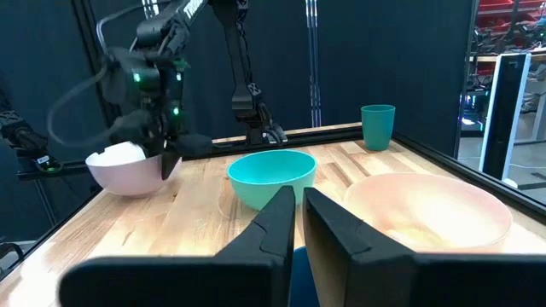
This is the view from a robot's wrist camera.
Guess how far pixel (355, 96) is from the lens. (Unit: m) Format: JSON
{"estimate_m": 1.509}

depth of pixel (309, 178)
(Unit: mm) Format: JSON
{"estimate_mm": 431}

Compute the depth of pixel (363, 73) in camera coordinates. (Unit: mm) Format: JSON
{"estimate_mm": 1474}

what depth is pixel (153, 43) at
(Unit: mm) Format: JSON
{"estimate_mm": 443}

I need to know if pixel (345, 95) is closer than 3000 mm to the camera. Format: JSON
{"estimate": true}

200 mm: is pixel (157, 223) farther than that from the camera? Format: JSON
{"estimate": true}

